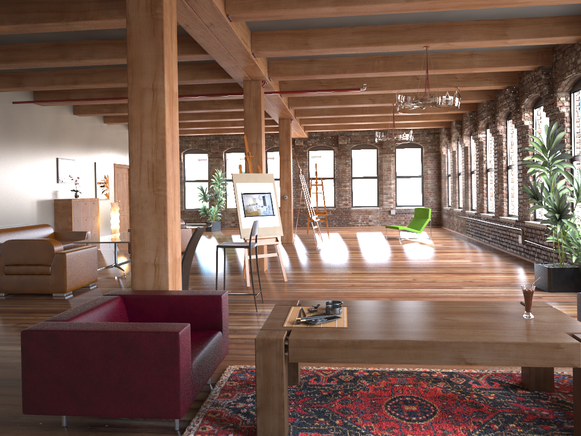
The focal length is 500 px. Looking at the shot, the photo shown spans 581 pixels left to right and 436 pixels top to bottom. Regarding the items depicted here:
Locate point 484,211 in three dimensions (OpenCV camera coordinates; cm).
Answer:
(457, 39, 1185)

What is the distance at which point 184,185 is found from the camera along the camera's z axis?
1786 cm

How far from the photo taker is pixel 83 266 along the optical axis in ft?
22.4

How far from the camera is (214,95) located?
897 centimetres

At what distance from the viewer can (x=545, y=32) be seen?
244 inches

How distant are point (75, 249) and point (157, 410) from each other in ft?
15.5

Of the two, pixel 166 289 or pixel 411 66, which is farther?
pixel 411 66

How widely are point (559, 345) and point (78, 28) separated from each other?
540cm

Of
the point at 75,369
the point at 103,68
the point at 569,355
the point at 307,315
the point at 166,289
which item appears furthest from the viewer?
the point at 103,68

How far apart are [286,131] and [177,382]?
1022cm

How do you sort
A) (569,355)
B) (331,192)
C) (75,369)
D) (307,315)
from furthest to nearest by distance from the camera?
(331,192) → (307,315) → (75,369) → (569,355)

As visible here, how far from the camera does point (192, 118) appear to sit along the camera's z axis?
12.7 meters

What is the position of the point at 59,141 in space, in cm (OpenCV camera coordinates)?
(-502, -115, 1091)

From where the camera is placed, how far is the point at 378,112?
12.2m

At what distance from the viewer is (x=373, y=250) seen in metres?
10.7

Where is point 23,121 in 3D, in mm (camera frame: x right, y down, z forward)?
(-5150, -1407, 9697)

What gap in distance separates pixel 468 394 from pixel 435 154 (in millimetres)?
14413

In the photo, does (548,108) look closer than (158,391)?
No

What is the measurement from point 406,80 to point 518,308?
6.80m

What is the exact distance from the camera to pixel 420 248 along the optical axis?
35.9 feet

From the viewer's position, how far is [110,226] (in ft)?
43.4

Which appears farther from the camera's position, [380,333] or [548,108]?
[548,108]

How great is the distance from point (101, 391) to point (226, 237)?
11.8m
